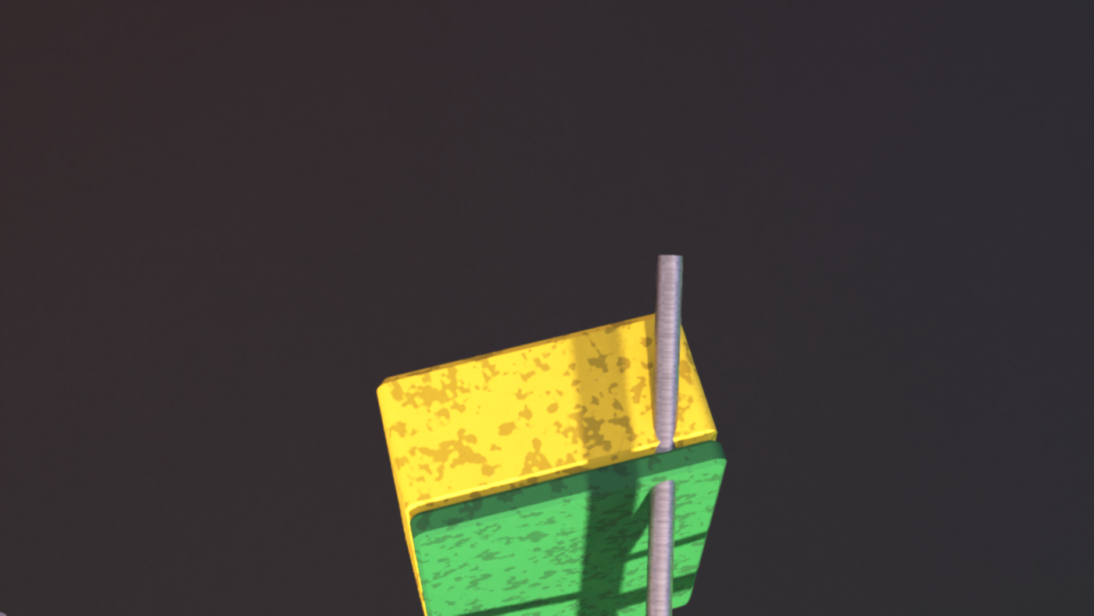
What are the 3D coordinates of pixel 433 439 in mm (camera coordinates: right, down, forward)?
(-25, 29, 393)

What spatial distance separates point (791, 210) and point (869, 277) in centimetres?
10.0

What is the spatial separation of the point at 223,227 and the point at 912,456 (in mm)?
682

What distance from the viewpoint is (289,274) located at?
1.70 metres

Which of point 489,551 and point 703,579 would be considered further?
point 703,579

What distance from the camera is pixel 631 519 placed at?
410 millimetres

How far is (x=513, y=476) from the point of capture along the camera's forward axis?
0.39m

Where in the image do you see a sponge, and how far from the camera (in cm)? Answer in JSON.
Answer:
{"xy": [548, 475], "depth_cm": 39.1}

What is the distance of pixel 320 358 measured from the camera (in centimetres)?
165.9

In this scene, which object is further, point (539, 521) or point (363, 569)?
point (363, 569)

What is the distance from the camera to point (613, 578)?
0.45 m

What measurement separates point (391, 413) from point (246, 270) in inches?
52.26

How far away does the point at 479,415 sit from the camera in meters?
0.40

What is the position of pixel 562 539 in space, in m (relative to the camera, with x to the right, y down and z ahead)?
(0.003, 0.053, 0.409)

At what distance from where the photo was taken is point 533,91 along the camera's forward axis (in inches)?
70.50

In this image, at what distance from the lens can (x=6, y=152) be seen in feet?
5.75

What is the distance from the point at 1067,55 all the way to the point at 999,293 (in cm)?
28.7

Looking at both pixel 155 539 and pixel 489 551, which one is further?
pixel 155 539
